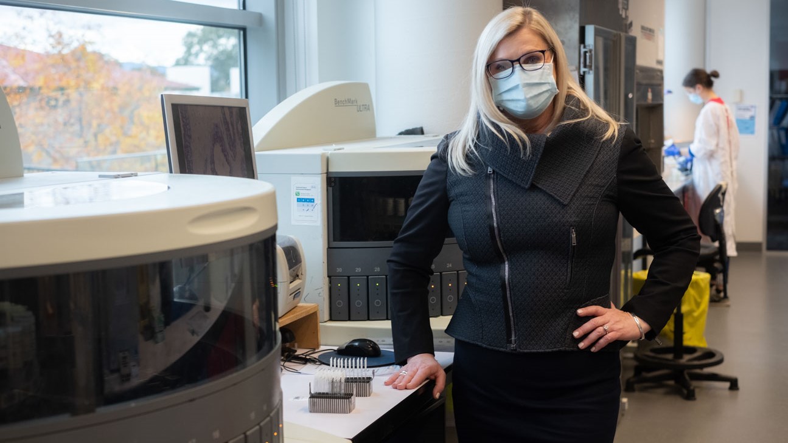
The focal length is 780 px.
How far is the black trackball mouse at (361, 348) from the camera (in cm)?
189.3
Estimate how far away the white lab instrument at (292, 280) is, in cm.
189.6
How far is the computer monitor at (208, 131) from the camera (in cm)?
168.8
